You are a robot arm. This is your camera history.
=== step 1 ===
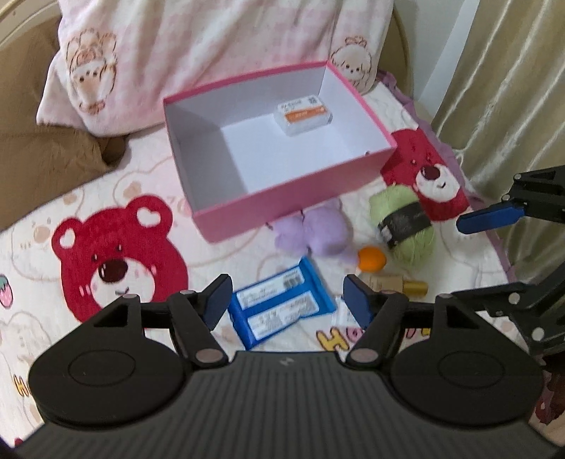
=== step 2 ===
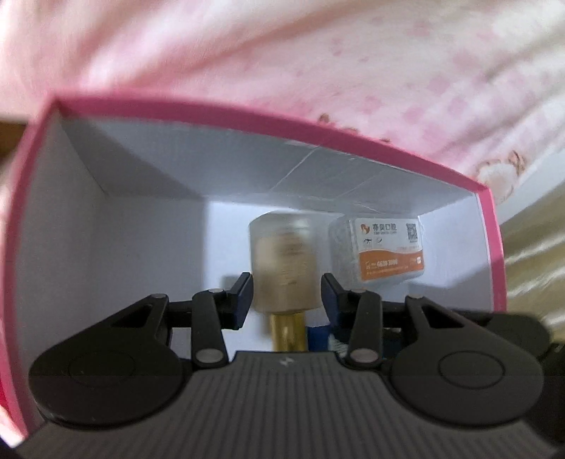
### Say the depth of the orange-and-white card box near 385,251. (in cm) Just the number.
19.7

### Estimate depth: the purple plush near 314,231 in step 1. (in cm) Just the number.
35.3

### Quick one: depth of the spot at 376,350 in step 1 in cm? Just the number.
6.0

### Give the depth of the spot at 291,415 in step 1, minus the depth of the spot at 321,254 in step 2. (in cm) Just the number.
-16.8

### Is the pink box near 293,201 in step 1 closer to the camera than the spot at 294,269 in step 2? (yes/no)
no

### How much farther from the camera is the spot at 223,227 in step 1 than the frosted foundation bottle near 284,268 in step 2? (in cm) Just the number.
17.2

